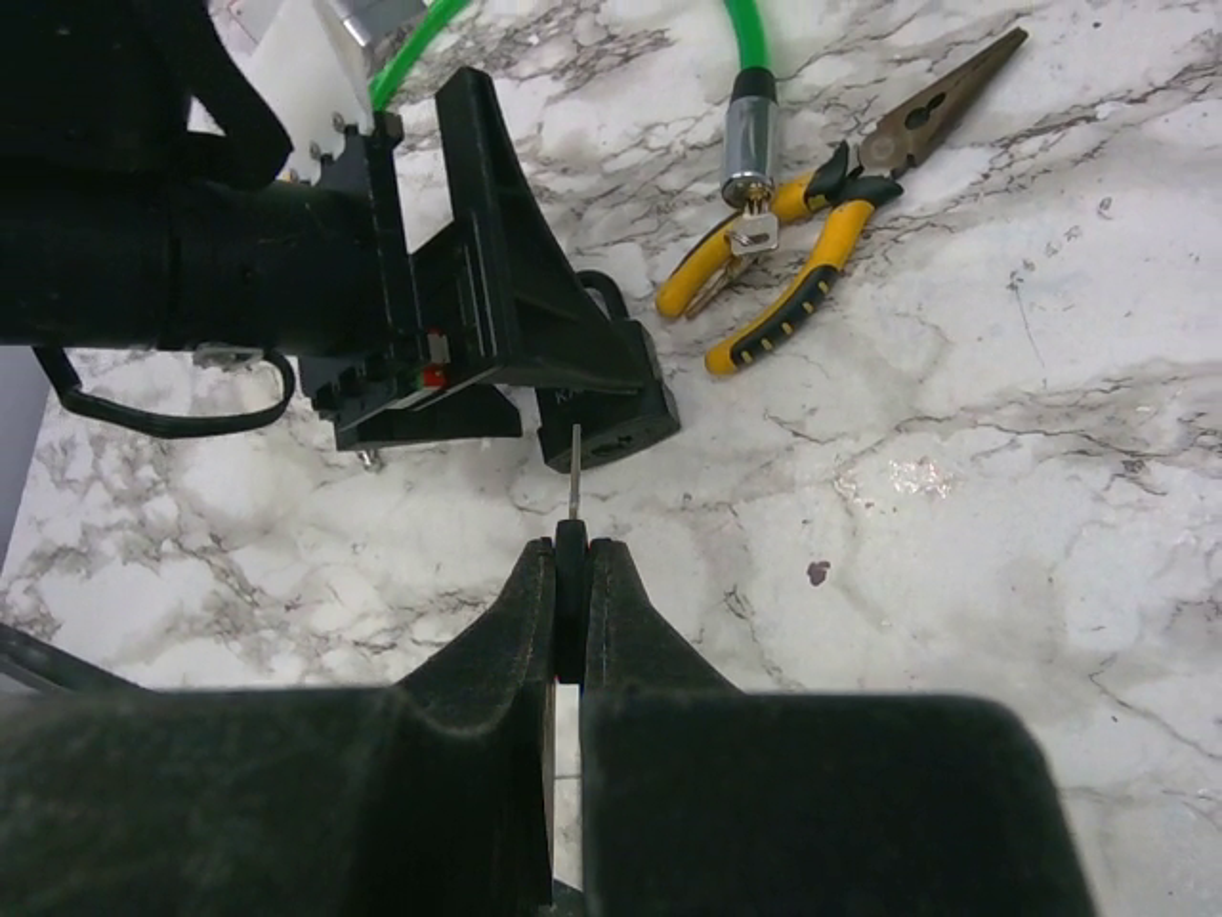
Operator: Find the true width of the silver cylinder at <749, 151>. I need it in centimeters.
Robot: 1.9 cm
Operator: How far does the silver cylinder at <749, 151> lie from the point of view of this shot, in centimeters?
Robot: 28.3 cm
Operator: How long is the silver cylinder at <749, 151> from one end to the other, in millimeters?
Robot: 43 mm
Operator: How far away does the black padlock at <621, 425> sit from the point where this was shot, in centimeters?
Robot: 29.9 cm
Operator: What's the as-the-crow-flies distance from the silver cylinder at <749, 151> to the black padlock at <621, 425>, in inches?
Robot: 4.5 in
